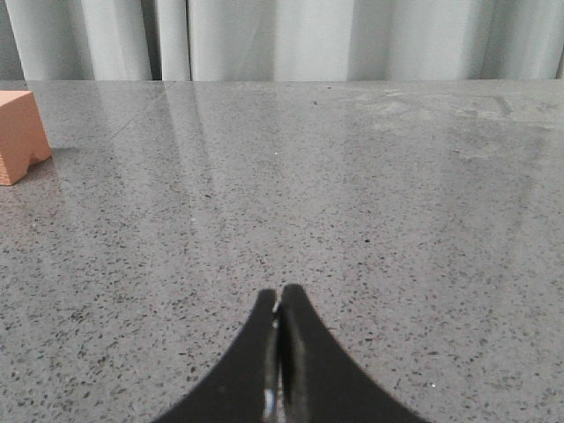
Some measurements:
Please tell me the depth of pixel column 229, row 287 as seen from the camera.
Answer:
Approximately 23.6 centimetres.
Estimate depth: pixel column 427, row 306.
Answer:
The camera is 22.1 centimetres from pixel column 427, row 306.
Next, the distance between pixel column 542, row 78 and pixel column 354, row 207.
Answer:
48.5 centimetres
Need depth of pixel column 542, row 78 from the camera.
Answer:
62.5 centimetres.
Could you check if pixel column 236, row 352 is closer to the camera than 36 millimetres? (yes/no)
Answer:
no
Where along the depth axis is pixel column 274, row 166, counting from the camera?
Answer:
The depth is 37.5 centimetres.
